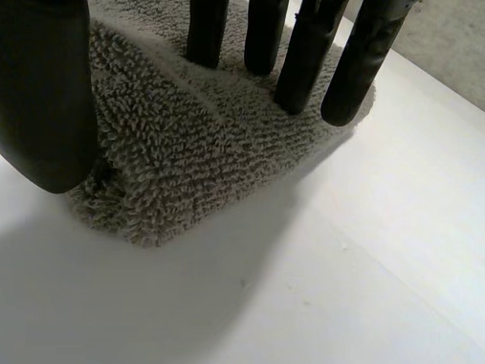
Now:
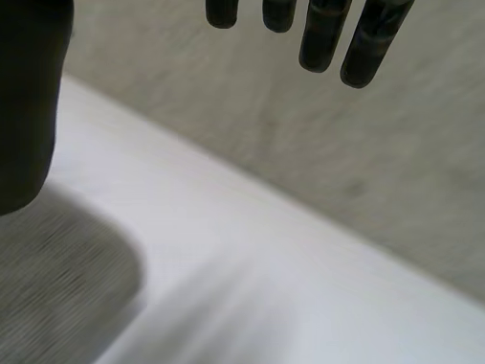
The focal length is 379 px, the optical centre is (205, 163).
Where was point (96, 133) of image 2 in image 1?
out of view
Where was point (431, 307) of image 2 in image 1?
[467, 115]
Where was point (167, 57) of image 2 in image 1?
out of view
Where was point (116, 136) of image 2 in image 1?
out of view
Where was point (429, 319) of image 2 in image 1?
[463, 119]
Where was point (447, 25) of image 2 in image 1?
out of view
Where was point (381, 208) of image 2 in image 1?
[437, 28]
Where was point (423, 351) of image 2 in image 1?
[453, 131]
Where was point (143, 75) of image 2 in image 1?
out of view
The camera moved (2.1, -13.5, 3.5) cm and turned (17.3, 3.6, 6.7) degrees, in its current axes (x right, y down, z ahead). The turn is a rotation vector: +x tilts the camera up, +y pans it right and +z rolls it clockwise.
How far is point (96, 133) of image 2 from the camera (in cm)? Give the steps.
Match in image 1: out of view, so can't triangulate
Depth by eye ≈ 59.9 cm
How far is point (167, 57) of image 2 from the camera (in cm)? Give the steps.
Match in image 1: out of view, so can't triangulate
Depth by eye ≈ 74.7 cm
